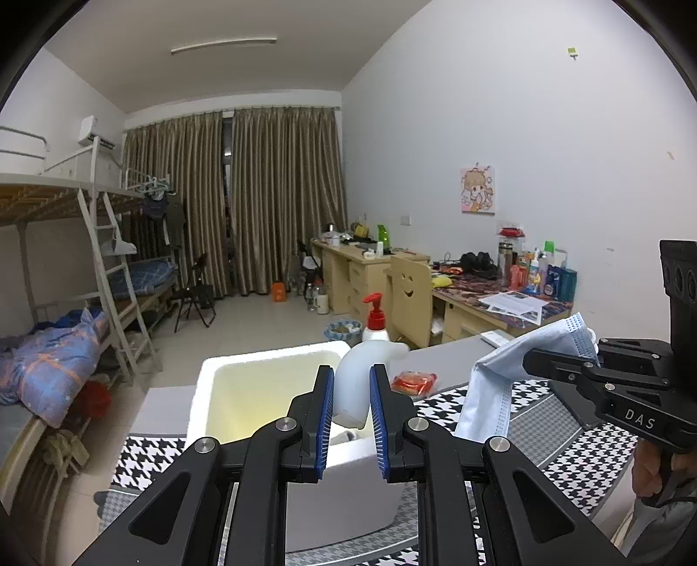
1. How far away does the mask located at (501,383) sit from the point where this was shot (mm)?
Its depth is about 176 millimetres.
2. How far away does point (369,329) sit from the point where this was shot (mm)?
Its depth is about 339 millimetres.
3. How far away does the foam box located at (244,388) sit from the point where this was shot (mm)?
Its depth is about 240 millimetres.
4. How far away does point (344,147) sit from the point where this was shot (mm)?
Its depth is about 2884 millimetres.
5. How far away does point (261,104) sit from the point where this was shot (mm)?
Its depth is about 2442 millimetres.
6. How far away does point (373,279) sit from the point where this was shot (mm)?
Its depth is about 1618 millimetres.
